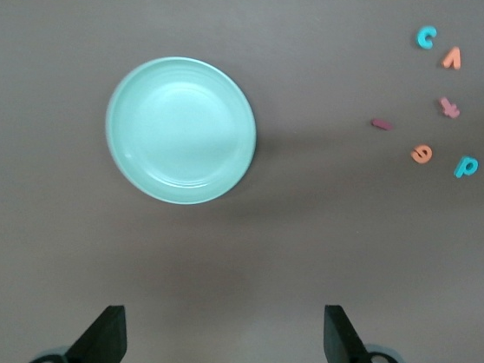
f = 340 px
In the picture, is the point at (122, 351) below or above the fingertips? Below
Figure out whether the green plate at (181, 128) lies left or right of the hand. Left
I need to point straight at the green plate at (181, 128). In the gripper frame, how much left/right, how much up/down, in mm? Left by 81 mm / up by 113 mm
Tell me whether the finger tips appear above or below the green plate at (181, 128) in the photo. Below
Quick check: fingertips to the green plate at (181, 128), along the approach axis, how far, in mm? Approx. 313 mm
